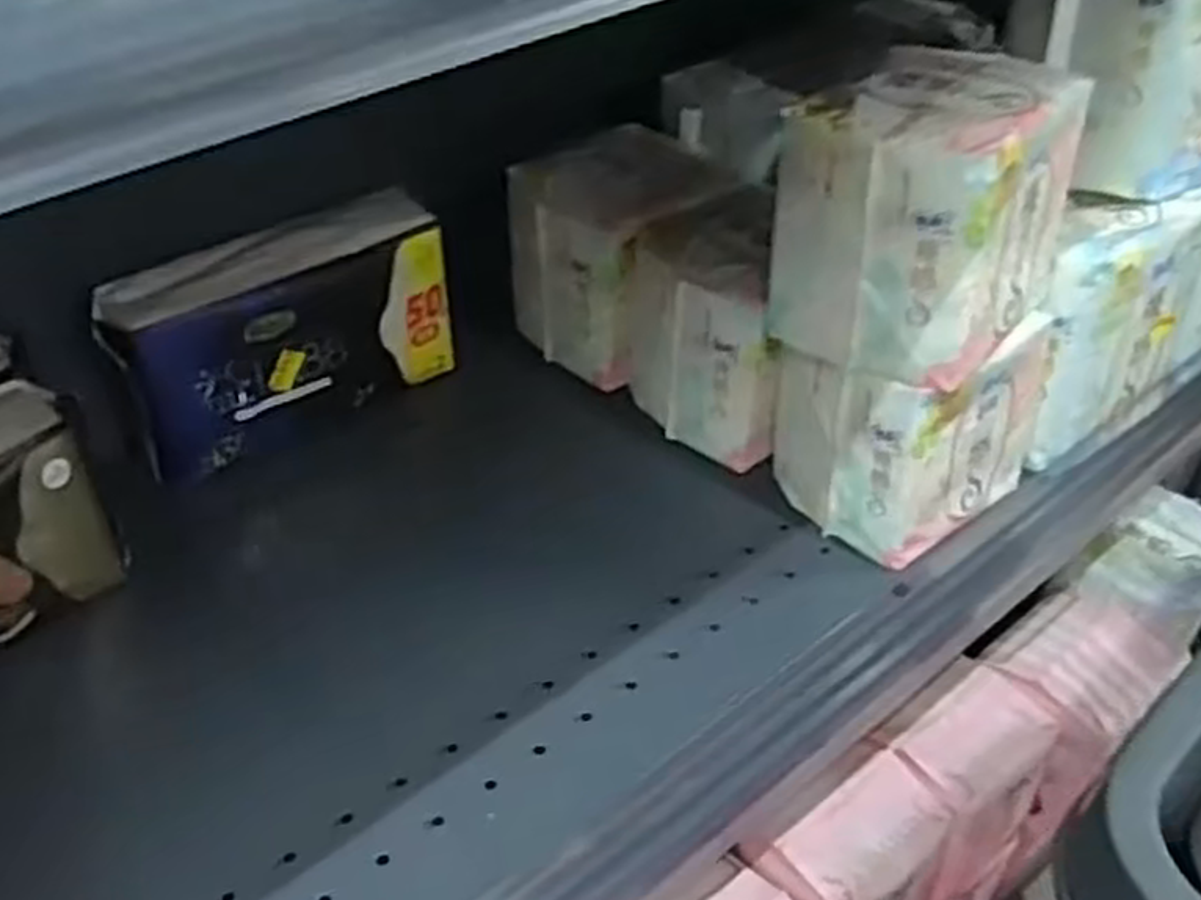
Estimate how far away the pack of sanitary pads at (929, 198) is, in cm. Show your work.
Edge pixels: (929, 48), (929, 388)
Actual size ≈ 14.0 cm
Size in the image = 388 - 48 = 340 px
Focal length ≈ 1120 px
Distance = focal length * actual size / size in the image = 1120 * 14.0 / 340 = 46.1 cm
